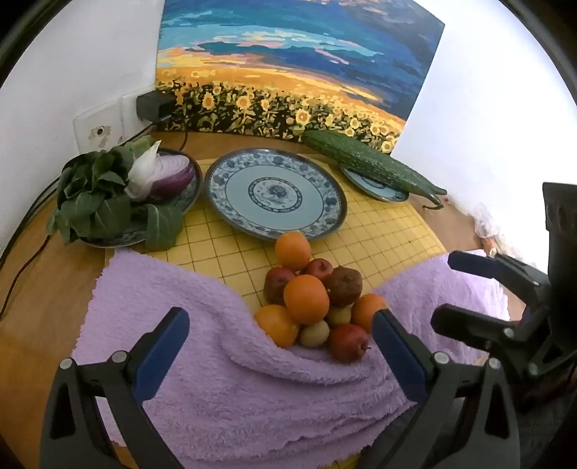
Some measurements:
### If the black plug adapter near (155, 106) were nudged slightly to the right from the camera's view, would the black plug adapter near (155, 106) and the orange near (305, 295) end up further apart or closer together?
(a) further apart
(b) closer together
b

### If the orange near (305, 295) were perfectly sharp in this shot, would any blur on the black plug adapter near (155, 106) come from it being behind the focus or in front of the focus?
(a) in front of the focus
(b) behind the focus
b

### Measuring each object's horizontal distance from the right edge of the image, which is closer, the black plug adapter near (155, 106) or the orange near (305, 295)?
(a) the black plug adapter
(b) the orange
b

